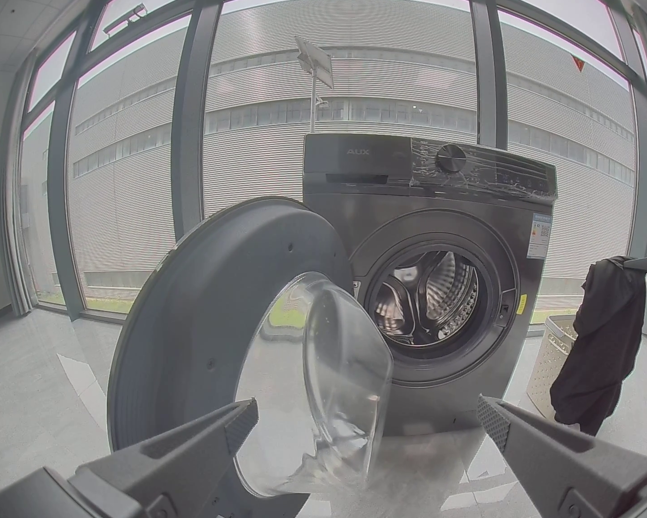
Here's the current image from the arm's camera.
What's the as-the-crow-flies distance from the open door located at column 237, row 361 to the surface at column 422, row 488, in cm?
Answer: They're about 66 cm apart.
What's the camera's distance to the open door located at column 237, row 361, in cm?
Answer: Somewhere near 17 cm.
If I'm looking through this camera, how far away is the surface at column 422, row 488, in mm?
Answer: Its depth is about 407 mm.
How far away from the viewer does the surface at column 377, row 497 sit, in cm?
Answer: Estimated at 41 cm.
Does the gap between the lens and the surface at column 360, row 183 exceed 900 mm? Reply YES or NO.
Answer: NO
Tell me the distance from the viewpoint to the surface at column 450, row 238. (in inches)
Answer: 18 in from the camera.
